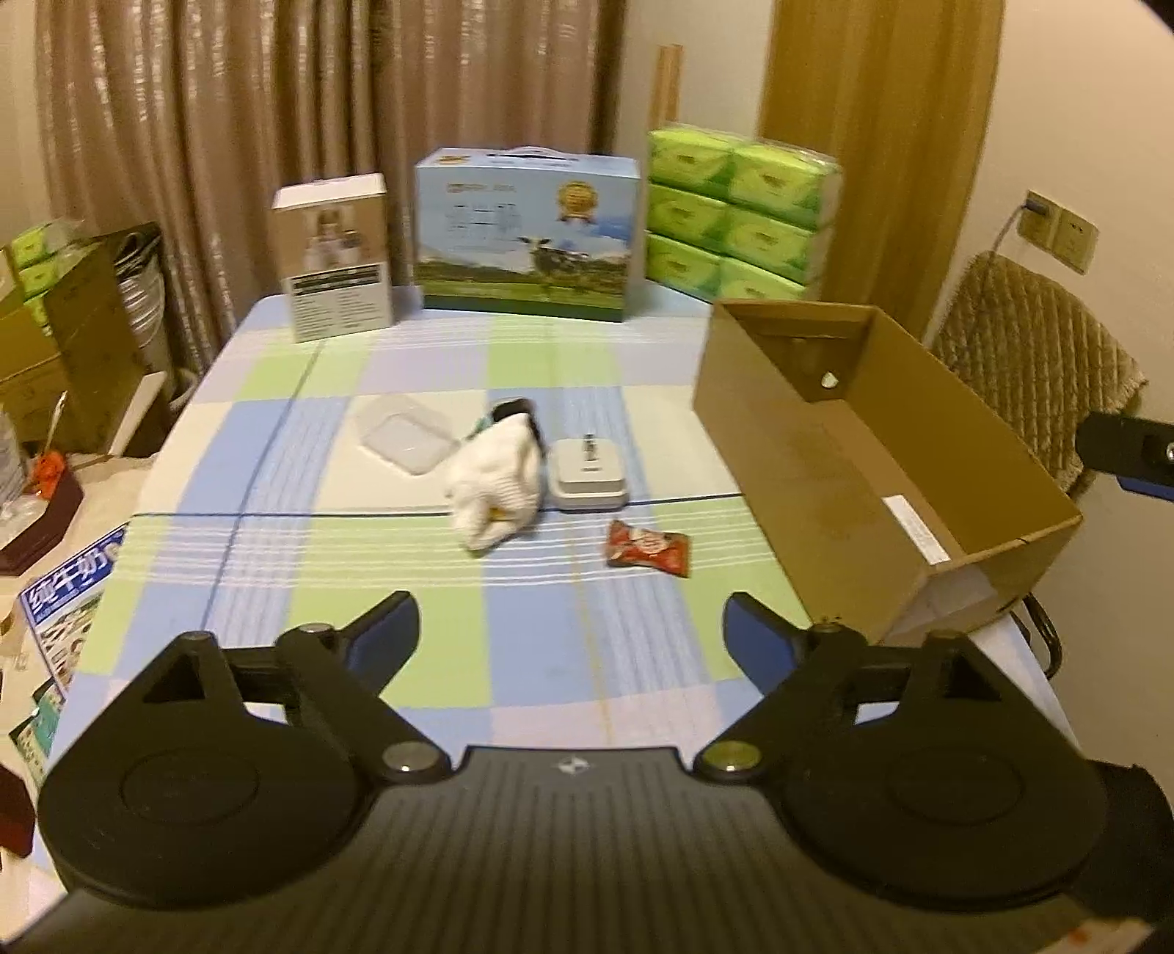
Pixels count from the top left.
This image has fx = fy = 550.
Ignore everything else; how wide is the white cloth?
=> 3.2 in
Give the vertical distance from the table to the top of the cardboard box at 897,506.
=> 5.4 in
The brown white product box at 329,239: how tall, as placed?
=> 7.4 in
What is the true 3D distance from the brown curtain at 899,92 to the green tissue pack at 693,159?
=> 16.7 in
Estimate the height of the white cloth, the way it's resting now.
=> 2.3 in
